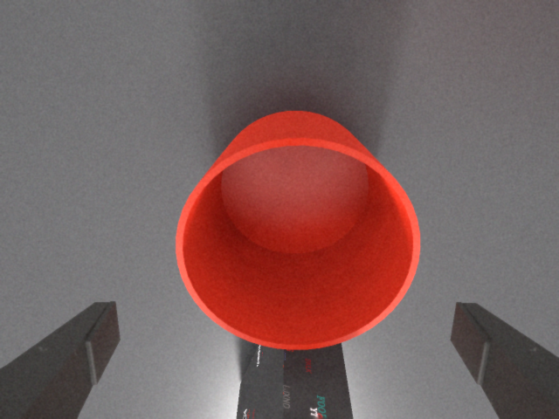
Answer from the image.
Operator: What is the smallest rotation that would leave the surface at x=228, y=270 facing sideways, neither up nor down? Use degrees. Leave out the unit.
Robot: 6
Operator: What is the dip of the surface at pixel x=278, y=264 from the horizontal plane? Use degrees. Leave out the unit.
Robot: 84
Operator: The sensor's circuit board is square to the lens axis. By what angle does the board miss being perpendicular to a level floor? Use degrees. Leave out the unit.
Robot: 65
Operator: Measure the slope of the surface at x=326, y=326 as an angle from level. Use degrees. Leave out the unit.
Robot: 85
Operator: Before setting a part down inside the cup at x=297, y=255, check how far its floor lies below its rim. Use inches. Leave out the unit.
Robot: 2.3
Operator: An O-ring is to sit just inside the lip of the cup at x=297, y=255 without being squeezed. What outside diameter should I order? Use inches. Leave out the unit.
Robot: 3.1
